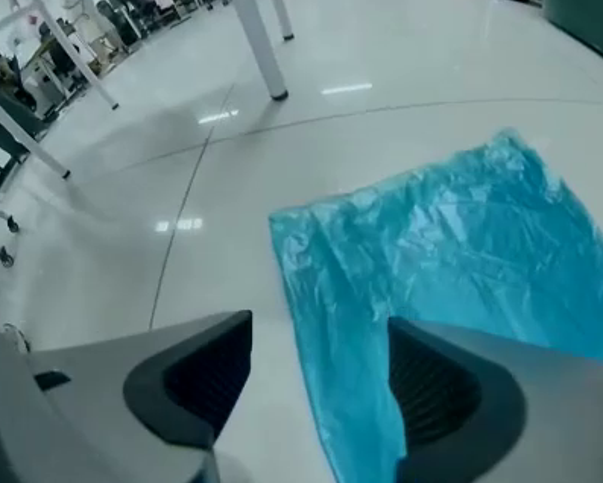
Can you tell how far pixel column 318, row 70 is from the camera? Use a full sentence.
The distance between the lens and pixel column 318, row 70 is 13.8 inches.
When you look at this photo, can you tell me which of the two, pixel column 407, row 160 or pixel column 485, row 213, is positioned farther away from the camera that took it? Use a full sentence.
Out of pixel column 407, row 160 and pixel column 485, row 213, the one further from the camera is pixel column 407, row 160.
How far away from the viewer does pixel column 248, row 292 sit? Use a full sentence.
The distance from the camera to pixel column 248, row 292 is 8.2 inches.
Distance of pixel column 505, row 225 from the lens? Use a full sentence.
Seen from the camera, pixel column 505, row 225 lies at a depth of 6.1 inches.
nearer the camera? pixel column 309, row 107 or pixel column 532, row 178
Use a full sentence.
Out of pixel column 309, row 107 and pixel column 532, row 178, closest to the camera is pixel column 532, row 178.
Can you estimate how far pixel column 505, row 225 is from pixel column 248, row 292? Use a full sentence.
The direct distance between pixel column 248, row 292 and pixel column 505, row 225 works out to 9.4 inches.
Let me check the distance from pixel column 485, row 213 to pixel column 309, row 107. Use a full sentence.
The distance from pixel column 485, row 213 to pixel column 309, row 107 is 10.8 inches.
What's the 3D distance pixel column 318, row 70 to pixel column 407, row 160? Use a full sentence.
The segment joining pixel column 318, row 70 and pixel column 407, row 160 has a length of 11.0 inches.
